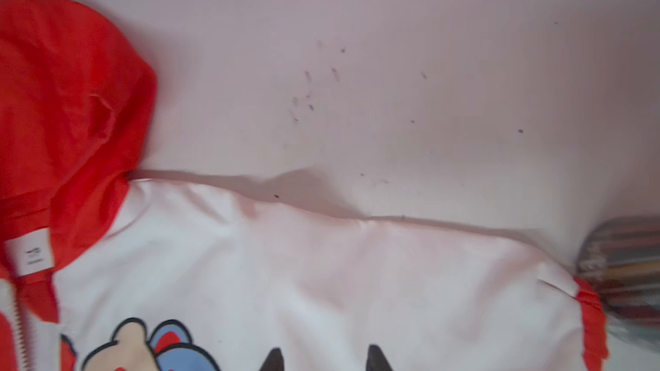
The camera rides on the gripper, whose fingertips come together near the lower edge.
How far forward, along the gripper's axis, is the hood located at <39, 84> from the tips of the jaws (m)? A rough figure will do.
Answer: Roughly 0.21 meters.
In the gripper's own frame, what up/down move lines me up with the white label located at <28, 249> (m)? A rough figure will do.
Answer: The up/down offset of the white label located at <28, 249> from the tool axis, in the tool frame, is 0.06 meters down.
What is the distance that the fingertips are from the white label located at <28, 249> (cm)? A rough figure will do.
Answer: 29 centimeters.
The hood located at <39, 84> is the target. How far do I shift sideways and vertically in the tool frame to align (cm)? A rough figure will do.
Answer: Aligning the claw with the hood located at <39, 84> in the end effector's frame takes 26 centimeters left and 5 centimeters up.
